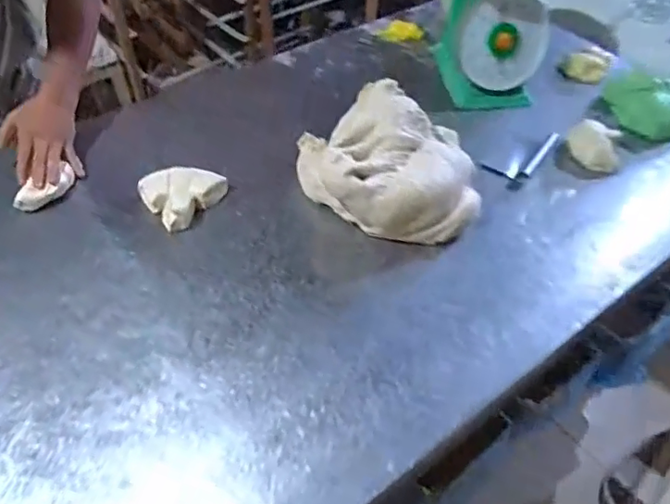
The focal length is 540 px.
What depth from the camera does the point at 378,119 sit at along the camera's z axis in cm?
87.4

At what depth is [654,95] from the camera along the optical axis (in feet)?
3.565

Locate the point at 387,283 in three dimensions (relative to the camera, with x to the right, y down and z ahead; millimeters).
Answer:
(83, 49, 850)

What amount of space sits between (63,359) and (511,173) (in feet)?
2.646

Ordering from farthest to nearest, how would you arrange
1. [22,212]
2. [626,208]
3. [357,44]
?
1. [357,44]
2. [626,208]
3. [22,212]

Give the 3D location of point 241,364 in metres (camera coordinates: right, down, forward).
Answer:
(-0.131, 0.157, 0.750)

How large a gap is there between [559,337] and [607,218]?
301mm

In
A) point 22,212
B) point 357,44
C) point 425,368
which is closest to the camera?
point 425,368

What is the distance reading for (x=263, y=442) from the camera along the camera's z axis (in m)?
0.689

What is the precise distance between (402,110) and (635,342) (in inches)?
33.68

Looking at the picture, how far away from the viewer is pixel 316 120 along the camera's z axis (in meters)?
1.091

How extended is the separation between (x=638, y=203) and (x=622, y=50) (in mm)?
544

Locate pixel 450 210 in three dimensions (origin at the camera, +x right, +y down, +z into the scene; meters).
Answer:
(0.185, -0.066, 0.864)

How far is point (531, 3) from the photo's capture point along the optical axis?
1.044m

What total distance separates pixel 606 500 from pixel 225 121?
53.05 inches

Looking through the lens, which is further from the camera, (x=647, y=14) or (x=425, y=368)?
(x=647, y=14)

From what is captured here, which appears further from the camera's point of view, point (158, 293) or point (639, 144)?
point (639, 144)

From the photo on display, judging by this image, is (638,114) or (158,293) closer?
(158,293)

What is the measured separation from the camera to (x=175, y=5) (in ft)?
7.649

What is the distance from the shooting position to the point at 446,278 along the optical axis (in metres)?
0.860

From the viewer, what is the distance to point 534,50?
3.583 ft

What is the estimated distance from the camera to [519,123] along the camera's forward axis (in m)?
1.128

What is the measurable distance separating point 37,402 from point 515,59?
103.3cm
